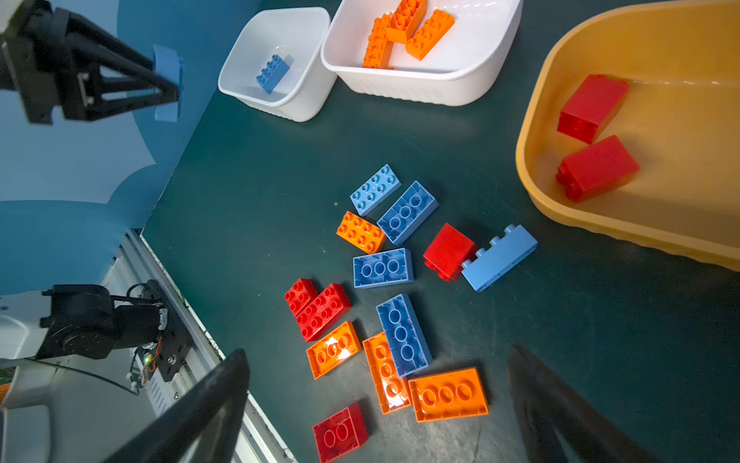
Suppose the image is cut in two down the middle and only the left piece is saved. Is the red lego at pixel 592,107 in the saved piece?
Options: yes | no
Answer: no
If this photo were rotated 180 degrees, which would then sit nearer the bottom edge, the blue lego at pixel 515,246 or the red lego at pixel 592,107?
Options: the blue lego | the red lego
Answer: the red lego
